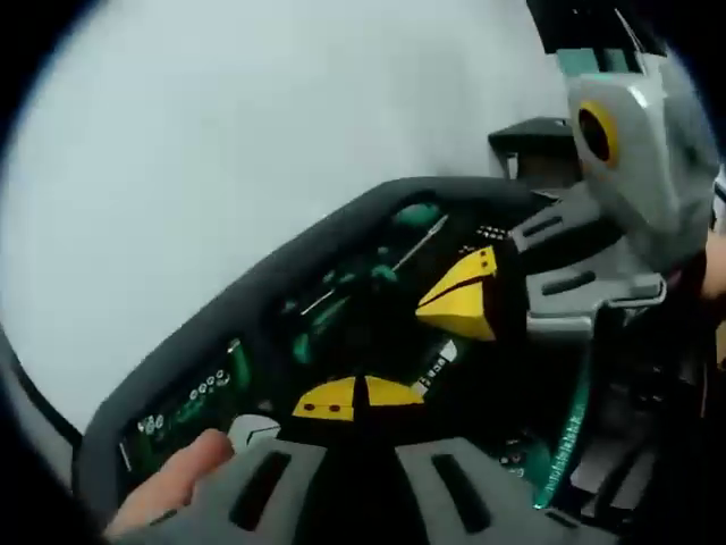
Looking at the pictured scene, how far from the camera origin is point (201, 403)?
0.485ft

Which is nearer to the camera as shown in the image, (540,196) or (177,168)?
(540,196)

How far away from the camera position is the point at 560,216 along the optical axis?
0.096 meters

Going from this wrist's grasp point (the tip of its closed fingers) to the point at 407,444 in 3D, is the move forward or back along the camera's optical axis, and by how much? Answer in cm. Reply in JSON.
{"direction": "back", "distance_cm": 6.8}

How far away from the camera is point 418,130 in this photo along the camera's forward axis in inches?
24.88

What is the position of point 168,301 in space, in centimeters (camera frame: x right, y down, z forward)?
(-38.9, 5.8, 34.7)

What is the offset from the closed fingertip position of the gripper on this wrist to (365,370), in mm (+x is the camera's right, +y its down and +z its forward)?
(1, 11, 16)

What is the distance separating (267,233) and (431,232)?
346 millimetres

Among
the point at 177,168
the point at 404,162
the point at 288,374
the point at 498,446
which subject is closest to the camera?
the point at 498,446

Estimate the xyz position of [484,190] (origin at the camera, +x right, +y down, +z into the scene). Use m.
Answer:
(0.170, -0.118, 0.305)

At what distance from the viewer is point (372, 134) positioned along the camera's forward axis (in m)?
0.545

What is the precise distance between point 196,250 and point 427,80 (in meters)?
0.822

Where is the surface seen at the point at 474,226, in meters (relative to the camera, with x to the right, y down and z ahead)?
(0.110, -0.046, 0.226)

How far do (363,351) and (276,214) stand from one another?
39.5 centimetres

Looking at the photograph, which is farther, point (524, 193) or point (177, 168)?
point (177, 168)

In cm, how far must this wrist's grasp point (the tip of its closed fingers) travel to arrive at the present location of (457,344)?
5.7

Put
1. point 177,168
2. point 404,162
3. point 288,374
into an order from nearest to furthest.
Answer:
point 288,374, point 177,168, point 404,162

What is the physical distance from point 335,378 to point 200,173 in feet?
1.401

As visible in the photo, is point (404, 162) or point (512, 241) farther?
point (404, 162)

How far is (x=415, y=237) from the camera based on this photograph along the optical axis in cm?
24.8

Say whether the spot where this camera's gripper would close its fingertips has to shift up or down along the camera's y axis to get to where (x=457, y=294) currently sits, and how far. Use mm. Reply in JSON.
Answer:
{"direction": "up", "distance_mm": 39}

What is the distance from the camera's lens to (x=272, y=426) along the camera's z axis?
11.8 centimetres

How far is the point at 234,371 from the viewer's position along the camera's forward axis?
171mm

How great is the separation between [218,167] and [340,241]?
288mm

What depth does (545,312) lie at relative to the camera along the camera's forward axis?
0.076m

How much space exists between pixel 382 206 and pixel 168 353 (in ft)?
1.493

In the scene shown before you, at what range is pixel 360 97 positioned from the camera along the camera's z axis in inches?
19.23
